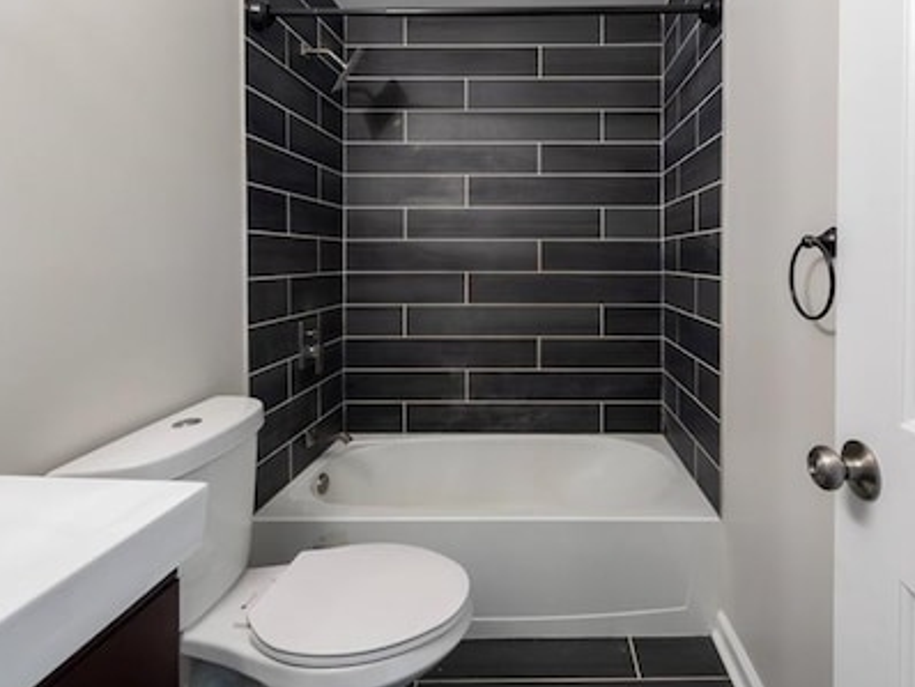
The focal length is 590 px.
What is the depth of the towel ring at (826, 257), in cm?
104.6
